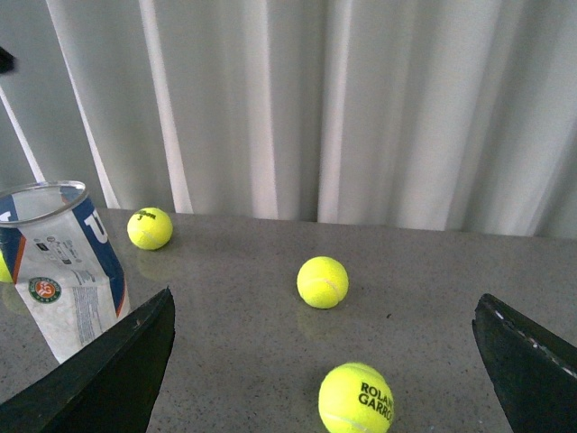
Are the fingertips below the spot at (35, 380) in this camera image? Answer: No.
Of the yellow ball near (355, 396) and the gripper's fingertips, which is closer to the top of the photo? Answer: The gripper's fingertips are nearer the top of the photo than the yellow ball near (355, 396).
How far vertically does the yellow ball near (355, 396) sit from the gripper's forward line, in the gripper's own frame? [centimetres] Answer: Offset is 21.1 centimeters down.
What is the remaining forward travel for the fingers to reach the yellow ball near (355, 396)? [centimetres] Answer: 11.2 centimeters in the pointing direction.
